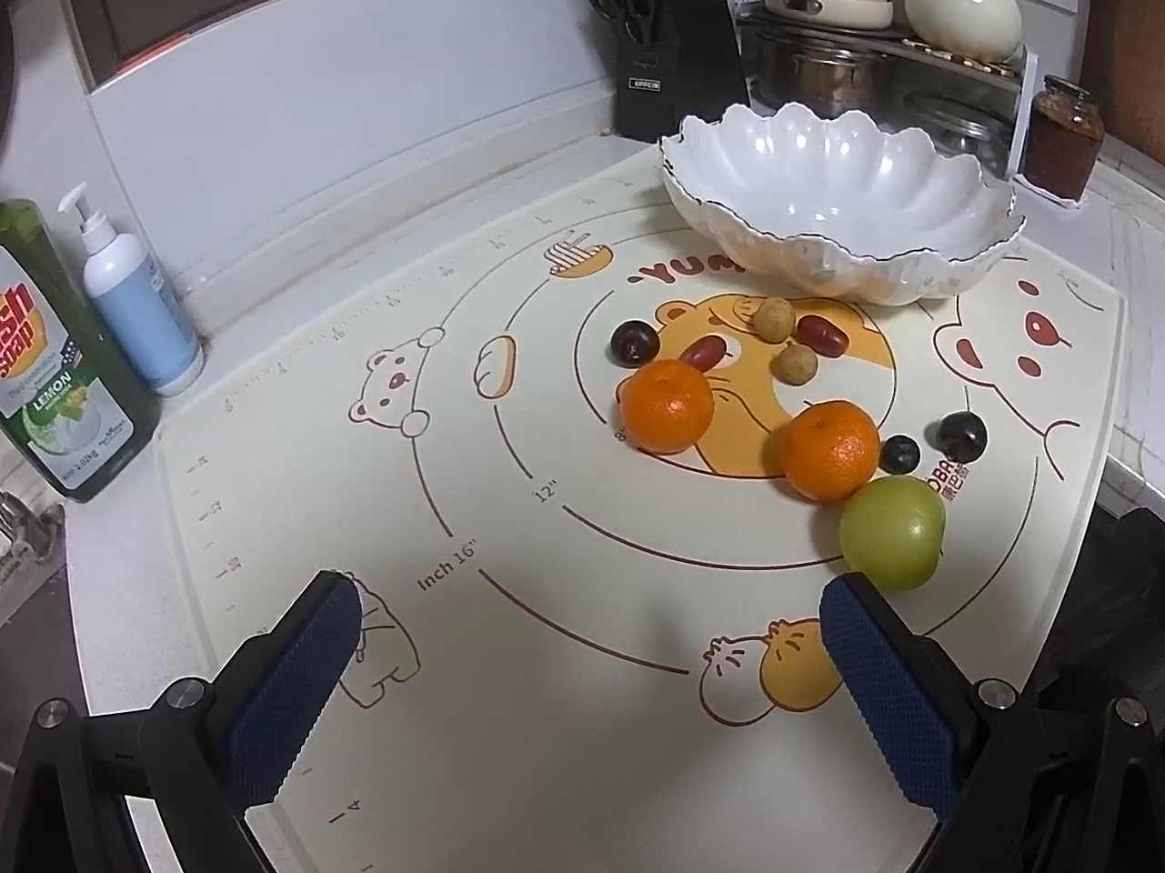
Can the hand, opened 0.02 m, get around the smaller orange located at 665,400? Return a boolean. false
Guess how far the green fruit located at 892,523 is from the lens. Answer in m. It's 0.191 m away.
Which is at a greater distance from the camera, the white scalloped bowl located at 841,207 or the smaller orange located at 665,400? The white scalloped bowl is further.
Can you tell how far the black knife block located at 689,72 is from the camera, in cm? The black knife block located at 689,72 sits about 51.1 cm away.
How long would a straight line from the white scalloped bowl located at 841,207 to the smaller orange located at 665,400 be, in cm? They're about 30.3 cm apart.
